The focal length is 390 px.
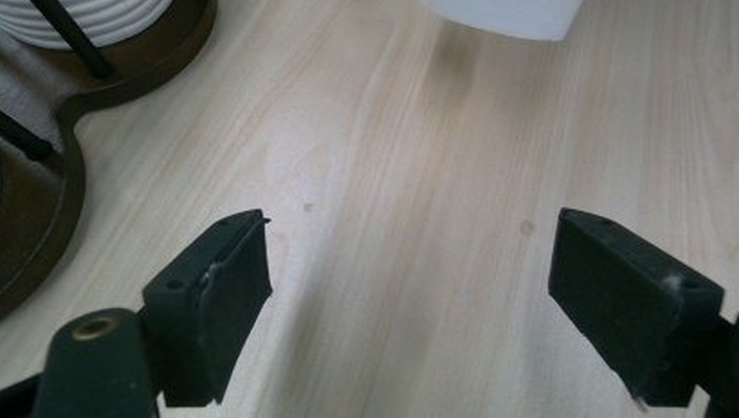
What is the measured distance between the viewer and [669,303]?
63mm

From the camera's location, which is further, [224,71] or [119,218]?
[224,71]

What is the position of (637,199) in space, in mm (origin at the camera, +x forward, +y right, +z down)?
(159, 110, -4)

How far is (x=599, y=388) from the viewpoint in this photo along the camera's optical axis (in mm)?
131

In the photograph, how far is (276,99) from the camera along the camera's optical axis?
0.537ft

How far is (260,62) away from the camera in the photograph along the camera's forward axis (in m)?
0.170

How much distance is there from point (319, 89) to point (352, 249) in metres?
0.072

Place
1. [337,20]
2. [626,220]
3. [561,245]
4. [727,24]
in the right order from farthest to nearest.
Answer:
[727,24] → [337,20] → [626,220] → [561,245]

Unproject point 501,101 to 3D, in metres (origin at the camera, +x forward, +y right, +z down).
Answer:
(0.172, 0.059, -0.048)

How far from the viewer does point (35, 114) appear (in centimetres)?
14.1

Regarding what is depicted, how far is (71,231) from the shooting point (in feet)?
0.443

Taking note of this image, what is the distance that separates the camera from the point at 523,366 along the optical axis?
132 millimetres

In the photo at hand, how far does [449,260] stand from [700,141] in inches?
5.18

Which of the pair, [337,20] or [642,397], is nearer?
[642,397]

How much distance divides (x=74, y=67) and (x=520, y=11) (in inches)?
6.41

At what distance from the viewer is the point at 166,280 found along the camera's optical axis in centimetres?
6.5

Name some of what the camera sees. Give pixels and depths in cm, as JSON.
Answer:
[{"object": "dark cup holder", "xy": [44, 172], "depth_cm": 13.3}, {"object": "white cup", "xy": [505, 11], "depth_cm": 11.9}]

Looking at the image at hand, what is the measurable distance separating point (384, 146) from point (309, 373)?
8.9 cm
